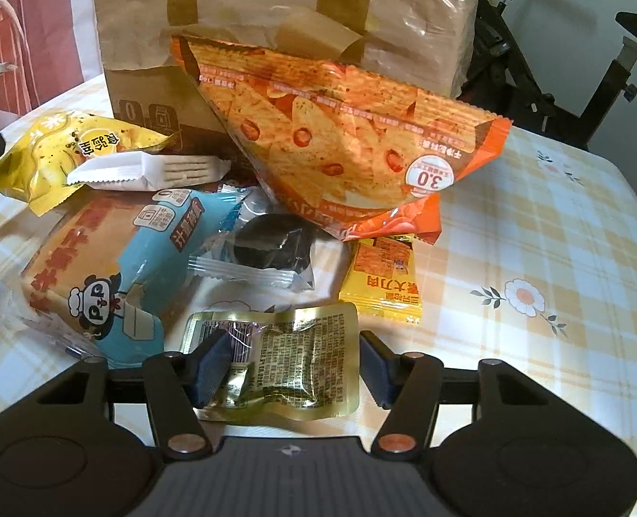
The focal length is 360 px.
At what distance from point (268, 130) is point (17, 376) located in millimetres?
179

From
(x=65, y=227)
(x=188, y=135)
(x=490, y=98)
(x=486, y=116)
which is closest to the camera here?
(x=486, y=116)

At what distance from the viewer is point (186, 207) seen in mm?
173

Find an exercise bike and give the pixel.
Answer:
(605,101)

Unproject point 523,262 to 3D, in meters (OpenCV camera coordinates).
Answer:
(0.142, 0.003, 0.218)

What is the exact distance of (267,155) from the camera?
144mm

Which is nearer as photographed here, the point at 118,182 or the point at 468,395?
the point at 468,395

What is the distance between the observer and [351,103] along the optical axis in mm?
120

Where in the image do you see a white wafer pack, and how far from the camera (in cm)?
[151, 171], 16.4 cm

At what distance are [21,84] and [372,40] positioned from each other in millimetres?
607

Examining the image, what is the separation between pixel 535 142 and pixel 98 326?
482mm

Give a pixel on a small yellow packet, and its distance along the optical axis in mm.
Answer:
(383, 281), 184 mm

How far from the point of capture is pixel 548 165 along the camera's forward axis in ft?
1.10

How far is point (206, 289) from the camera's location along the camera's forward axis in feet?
0.60

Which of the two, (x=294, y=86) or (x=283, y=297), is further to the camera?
(x=283, y=297)

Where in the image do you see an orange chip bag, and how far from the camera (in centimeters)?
[343,137], 12.7 centimeters

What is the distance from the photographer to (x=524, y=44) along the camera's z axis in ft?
3.43

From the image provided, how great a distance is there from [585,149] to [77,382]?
1226 mm

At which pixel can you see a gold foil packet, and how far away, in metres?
[290,362], 0.125 metres

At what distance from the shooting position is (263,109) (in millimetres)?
129

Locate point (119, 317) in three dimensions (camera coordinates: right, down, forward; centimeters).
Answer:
(-8.2, 2.5, 13.0)

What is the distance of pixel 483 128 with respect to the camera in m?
0.12

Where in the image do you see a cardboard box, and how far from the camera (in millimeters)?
(247, 17), 170 millimeters
